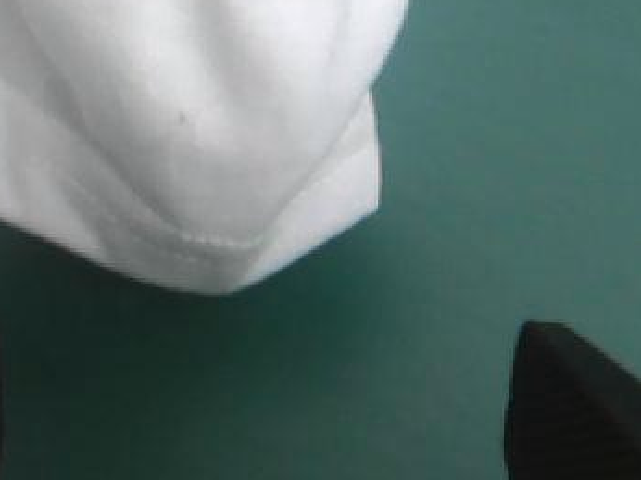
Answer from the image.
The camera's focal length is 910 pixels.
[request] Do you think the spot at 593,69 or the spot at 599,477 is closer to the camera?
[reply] The spot at 599,477.
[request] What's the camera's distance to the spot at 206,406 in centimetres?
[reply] Approx. 17 centimeters.
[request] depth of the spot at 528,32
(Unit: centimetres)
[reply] Approx. 18 centimeters.
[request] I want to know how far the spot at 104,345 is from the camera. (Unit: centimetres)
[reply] Approx. 17 centimeters.
